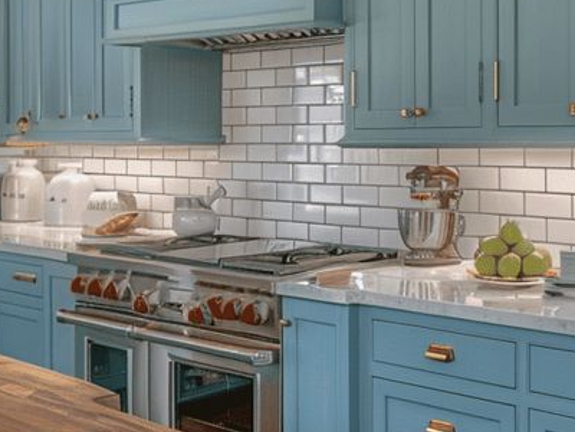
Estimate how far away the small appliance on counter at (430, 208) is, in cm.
349.2
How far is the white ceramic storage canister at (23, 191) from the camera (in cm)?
533.2
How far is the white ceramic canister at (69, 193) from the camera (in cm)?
509.4
